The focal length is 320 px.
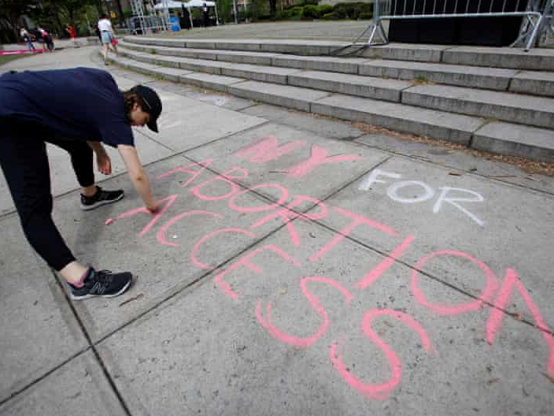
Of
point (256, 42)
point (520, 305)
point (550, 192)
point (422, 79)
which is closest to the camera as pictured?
point (520, 305)

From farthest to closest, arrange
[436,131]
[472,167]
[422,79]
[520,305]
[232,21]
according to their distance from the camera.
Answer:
1. [232,21]
2. [422,79]
3. [436,131]
4. [472,167]
5. [520,305]

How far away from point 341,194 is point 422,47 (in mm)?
3712

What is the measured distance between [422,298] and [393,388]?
0.60 m

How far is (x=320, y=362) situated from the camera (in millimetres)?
1599

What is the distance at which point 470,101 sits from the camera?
382 cm

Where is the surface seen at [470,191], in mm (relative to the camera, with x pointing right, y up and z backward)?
(1700, 148, -2796)

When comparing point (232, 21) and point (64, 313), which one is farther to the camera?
point (232, 21)

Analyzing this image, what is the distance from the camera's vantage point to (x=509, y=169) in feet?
10.1

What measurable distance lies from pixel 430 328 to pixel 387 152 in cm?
231

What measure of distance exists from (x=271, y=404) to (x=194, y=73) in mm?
7858

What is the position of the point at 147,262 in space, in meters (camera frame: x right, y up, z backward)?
(-0.92, -0.39, -2.34)

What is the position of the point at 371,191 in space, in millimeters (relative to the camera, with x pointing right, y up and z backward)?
(866, 153, -2921)

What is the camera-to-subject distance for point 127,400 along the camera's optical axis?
1.53 metres

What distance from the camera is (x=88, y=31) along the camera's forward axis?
4336 cm

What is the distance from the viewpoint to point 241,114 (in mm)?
5225

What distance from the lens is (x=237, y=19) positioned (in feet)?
87.8

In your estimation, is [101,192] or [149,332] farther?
[101,192]

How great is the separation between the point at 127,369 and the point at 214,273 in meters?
0.74

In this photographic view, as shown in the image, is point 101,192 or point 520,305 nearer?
point 520,305

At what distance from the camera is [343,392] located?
1.48 metres

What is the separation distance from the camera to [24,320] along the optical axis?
77.7 inches

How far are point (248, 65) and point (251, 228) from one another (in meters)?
5.68
